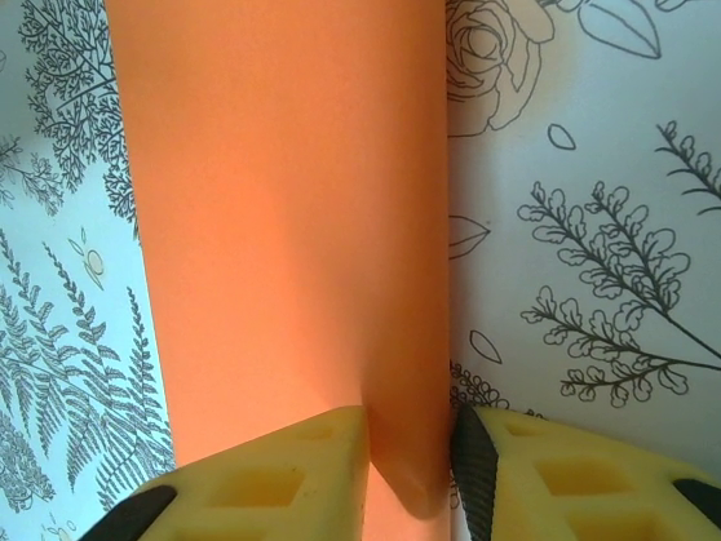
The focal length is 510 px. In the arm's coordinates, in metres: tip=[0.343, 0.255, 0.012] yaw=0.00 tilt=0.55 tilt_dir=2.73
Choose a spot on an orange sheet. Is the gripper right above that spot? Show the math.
Orange sheet: pixel (279, 57)
Spot straight below the gripper: (423, 426)
Gap right in the picture ≈ -0.025 m
Gap up in the picture ≈ 0.067 m
Picture right, in the arm's axes = (cos(yaw), sin(yaw)) = (cos(0.00), sin(0.00)) = (1.000, 0.000)
Picture up, in the arm's axes = (-sin(yaw), cos(yaw)) = (0.000, 1.000)
Move = gap right · picture right + gap up · picture up = -0.025 · (1.000, 0.000) + 0.067 · (0.000, 1.000) = (-0.025, 0.067) m
New position = tip + move = (0.343, 0.255) + (-0.025, 0.067) = (0.318, 0.322) m
Distance to move = √((-0.025)² + 0.067²) = 0.072 m
Lined up (within 0.02 m)? 0.072 ≥ 0.02, so no
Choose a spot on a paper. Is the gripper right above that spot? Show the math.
Paper: pixel (638, 67)
Spot straight below the gripper: (423, 426)
Gap right in the picture ≈ 0.033 m
Gap up in the picture ≈ 0.062 m
Picture right, in the arm's axes = (cos(yaw), sin(yaw)) = (cos(0.00), sin(0.00)) = (1.000, 0.000)
Picture up, in the arm's axes = (-sin(yaw), cos(yaw)) = (0.000, 1.000)
Move = gap right · picture right + gap up · picture up = 0.033 · (1.000, 0.000) + 0.062 · (0.000, 1.000) = (0.033, 0.062) m
New position = tip + move = (0.343, 0.255) + (0.033, 0.062) = (0.376, 0.317) m
Distance to move = √(0.033² + 0.062²) = 0.070 m
Lined up (within 0.02 m)? 0.070 ≥ 0.02, so no
